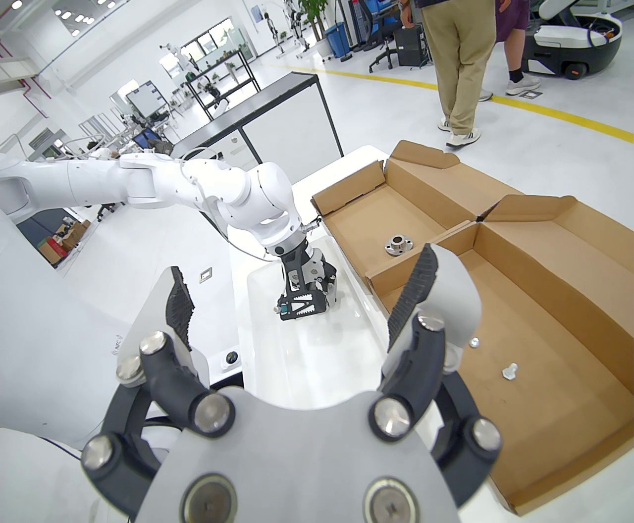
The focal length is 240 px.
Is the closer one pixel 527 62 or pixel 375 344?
pixel 375 344

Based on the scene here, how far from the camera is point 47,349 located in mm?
315

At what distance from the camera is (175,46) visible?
4.565 meters

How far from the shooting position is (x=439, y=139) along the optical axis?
178.6 cm

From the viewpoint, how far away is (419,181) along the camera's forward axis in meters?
0.528

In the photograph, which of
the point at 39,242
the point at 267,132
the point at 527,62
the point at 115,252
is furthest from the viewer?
the point at 39,242

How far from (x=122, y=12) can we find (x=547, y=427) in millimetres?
7143

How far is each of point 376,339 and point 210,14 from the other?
6.700 m

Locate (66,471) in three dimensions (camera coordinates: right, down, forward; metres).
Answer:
(-1.438, 1.323, 1.279)

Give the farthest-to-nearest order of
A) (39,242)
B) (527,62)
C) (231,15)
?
(231,15) > (39,242) > (527,62)

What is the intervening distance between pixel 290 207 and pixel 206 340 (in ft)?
4.412

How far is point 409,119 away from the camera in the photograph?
7.012 feet

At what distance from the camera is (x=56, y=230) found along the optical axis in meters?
3.483

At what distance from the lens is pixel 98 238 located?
3.466 meters

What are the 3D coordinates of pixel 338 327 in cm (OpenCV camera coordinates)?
(5.9, 13.9, 44.7)

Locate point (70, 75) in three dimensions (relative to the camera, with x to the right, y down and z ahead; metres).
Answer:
(-4.617, -3.515, 4.324)

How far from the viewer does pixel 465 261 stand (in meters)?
0.428

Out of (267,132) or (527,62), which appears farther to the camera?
(527,62)

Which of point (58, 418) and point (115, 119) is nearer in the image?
point (58, 418)

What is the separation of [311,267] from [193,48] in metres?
6.461

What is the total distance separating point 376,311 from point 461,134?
1807 mm

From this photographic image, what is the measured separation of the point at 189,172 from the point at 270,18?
6.561m

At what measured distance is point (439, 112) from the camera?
2.017m
